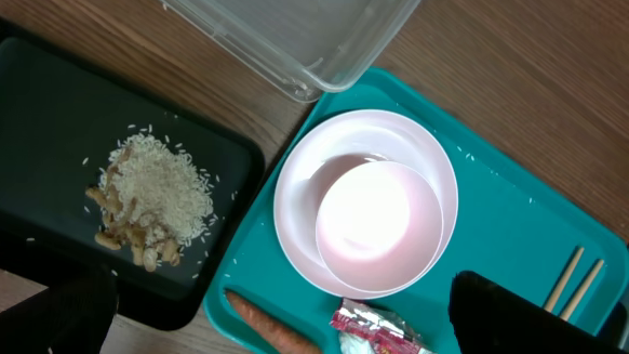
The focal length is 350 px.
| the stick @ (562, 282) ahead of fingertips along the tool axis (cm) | 22.3 |
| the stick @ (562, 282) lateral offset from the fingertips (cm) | right by 31.6 |
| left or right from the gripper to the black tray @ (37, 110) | left |
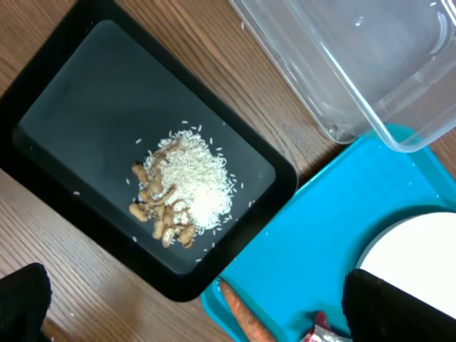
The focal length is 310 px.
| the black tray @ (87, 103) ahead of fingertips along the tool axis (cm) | 24.8 |
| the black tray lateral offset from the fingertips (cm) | left by 11.4 |
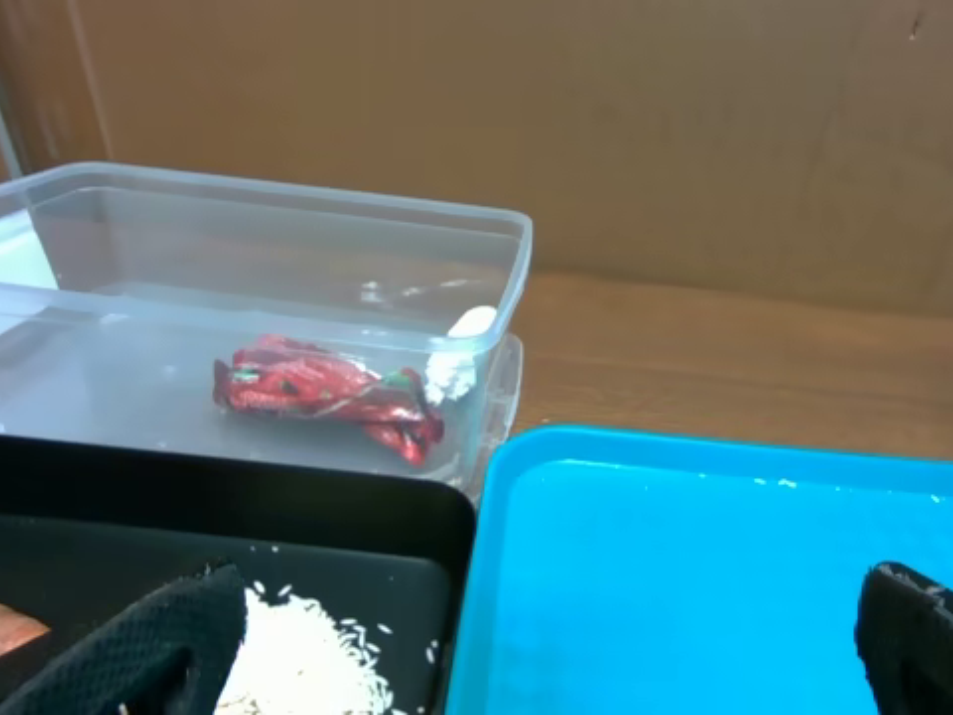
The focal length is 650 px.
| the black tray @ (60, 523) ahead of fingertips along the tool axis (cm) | 16.3 |
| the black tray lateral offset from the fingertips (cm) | left by 23.1 |
